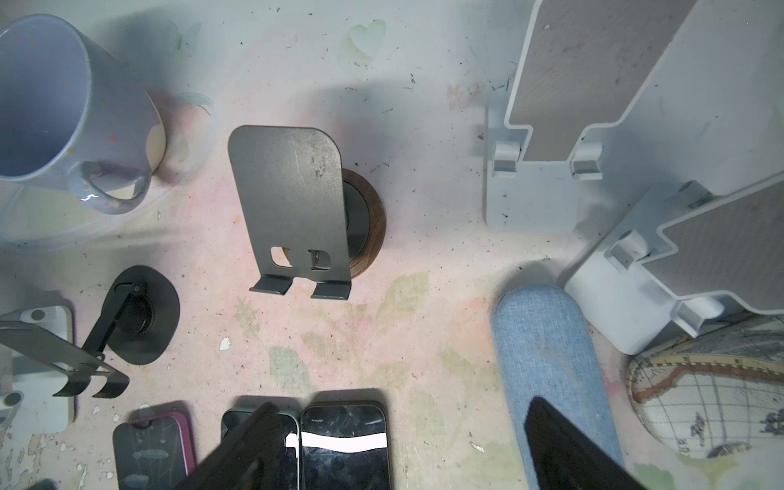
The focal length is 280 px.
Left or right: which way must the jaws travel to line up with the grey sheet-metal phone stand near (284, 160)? Left.
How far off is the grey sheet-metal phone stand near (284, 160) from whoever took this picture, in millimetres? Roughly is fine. 153 mm.
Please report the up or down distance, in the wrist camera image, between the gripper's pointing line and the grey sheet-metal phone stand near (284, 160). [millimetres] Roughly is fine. Up: 63 mm.
